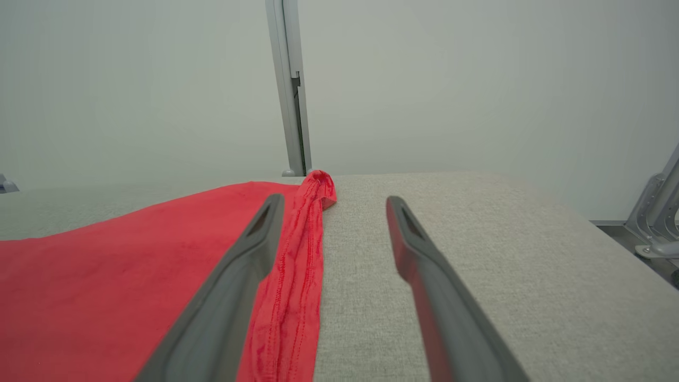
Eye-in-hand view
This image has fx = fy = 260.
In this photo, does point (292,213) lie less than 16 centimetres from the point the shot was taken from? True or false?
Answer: False
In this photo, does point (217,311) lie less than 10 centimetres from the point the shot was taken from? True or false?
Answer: True
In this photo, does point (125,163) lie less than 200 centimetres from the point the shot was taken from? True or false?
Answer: True
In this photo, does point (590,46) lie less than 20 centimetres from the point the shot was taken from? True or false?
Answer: False
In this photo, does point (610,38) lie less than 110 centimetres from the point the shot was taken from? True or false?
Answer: True
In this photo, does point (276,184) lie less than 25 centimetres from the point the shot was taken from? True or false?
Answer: False
